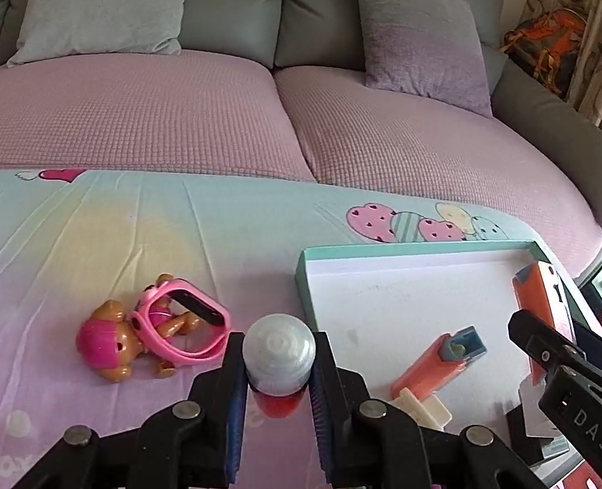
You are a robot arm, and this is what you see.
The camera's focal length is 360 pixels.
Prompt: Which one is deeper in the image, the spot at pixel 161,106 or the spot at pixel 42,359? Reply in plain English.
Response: It would be the spot at pixel 161,106.

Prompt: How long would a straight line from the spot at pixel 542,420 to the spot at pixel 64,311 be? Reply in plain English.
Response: roughly 0.335 metres

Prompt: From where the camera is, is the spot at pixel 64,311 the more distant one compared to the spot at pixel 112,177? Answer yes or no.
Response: no

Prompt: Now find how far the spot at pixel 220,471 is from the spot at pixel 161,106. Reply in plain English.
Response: About 0.499 metres apart.

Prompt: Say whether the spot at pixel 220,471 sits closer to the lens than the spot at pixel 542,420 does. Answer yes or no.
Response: yes

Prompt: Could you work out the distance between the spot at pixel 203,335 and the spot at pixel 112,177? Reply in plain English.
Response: About 0.205 metres, straight-line.

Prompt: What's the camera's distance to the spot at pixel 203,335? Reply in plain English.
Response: Maybe 0.225 metres.

